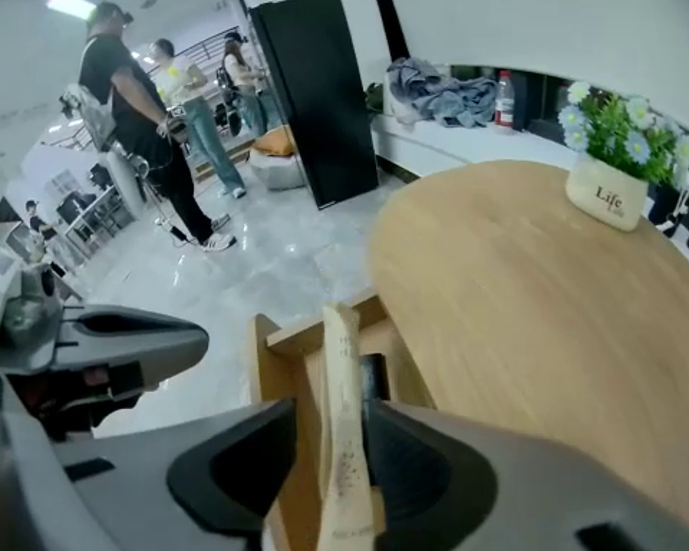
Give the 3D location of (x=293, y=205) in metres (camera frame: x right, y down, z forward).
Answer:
(-0.329, -0.461, 1.377)

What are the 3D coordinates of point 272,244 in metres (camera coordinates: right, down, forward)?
(-0.387, -0.170, 1.126)

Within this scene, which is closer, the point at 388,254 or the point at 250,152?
the point at 388,254

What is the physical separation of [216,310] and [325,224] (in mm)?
695

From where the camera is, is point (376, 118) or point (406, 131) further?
point (376, 118)

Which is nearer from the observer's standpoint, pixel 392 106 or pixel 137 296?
pixel 392 106

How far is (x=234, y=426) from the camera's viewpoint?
0.06 metres

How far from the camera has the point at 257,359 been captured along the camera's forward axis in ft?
0.74

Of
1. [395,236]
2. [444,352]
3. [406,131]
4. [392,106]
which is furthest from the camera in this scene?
[406,131]

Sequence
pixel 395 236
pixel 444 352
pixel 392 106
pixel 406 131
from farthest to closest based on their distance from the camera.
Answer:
pixel 406 131
pixel 392 106
pixel 395 236
pixel 444 352

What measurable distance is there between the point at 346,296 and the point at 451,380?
652mm

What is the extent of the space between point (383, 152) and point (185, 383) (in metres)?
1.65

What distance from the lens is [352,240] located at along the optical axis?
1.00 m

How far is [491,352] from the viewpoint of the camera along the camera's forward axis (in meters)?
0.14

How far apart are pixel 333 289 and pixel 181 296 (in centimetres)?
89.3

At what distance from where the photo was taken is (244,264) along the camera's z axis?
106.5 centimetres

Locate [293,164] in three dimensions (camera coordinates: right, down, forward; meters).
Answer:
(-0.347, -0.787, 1.425)

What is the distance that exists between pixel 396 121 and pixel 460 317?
1.21 metres

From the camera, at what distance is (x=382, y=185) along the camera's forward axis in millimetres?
1304

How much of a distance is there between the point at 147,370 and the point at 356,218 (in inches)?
43.04

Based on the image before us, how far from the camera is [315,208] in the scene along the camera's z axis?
4.206ft

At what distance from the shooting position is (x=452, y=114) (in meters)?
0.72

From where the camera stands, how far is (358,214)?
1136 millimetres
